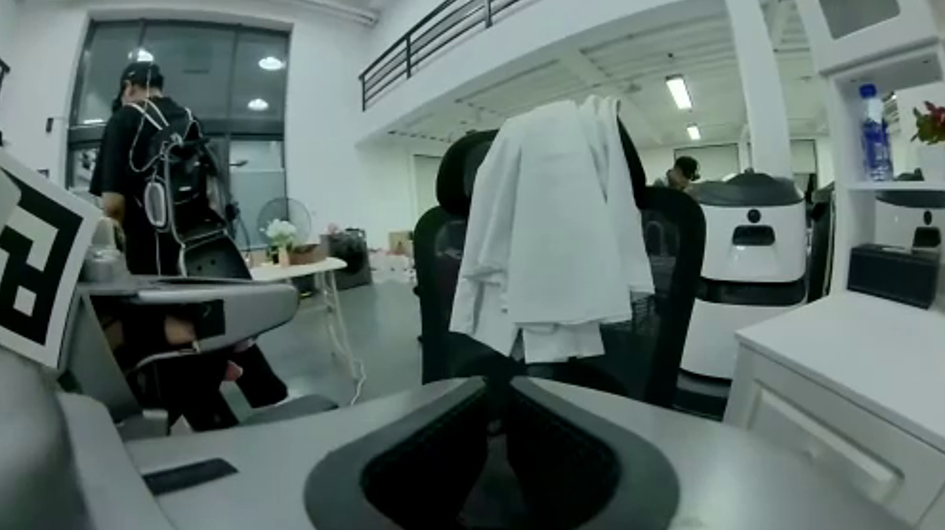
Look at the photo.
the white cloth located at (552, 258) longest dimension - 397mm
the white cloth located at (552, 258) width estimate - 260mm
